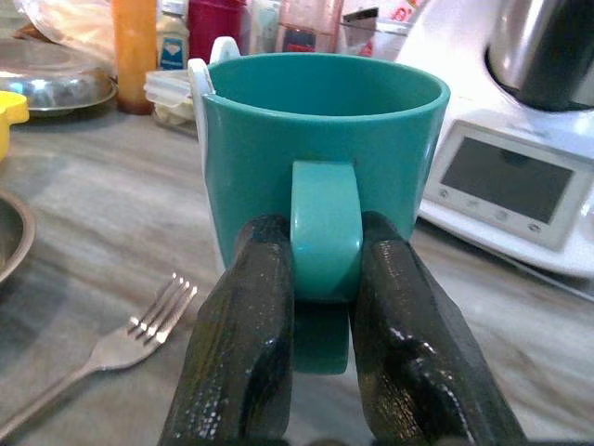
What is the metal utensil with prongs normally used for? Eating food.
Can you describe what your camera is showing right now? Two dark gripper fingers are around the handle of a teal mug above a grey streaked surface, with a fork to the left, a white device with a dark screen to the right, and bottles and containers behind.
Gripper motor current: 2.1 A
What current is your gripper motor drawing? My gripper motor is drawing 2.1 A.
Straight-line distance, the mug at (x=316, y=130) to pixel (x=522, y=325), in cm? 25.2 cm
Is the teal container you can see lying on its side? No, it's upright.
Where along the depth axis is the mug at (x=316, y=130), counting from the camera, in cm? 9.1 cm
